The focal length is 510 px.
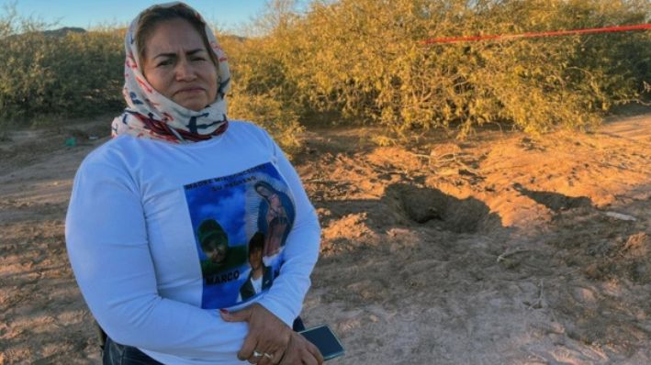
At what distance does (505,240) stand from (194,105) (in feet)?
12.0

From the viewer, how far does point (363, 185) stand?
604cm

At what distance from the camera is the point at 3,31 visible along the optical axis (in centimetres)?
1184

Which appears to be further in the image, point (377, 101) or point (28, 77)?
point (28, 77)

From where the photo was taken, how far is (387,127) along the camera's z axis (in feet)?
26.2

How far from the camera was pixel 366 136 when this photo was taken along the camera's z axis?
8.39 metres

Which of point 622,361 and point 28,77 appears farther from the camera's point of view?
point 28,77

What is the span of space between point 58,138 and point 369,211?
6.76m

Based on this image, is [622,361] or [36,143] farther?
[36,143]

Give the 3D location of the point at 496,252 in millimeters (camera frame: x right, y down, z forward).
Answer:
(1419, 584, 4238)

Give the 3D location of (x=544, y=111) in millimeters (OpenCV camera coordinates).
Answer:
(2967, -962, 6898)

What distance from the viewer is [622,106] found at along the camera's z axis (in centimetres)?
1010

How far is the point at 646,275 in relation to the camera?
367 centimetres

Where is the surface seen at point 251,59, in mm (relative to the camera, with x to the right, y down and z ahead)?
(-1339, -2224, 9188)

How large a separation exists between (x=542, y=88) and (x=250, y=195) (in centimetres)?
667

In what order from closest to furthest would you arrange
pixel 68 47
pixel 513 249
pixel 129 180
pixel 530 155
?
pixel 129 180, pixel 513 249, pixel 530 155, pixel 68 47

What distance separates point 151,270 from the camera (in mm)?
1253

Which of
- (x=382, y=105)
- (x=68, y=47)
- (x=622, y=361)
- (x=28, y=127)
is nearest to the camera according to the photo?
(x=622, y=361)

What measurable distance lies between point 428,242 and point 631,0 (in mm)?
9418

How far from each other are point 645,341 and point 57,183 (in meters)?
6.51

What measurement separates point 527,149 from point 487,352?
4.64m

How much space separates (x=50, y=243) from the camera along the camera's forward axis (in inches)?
183

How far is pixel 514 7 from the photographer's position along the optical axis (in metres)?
7.24
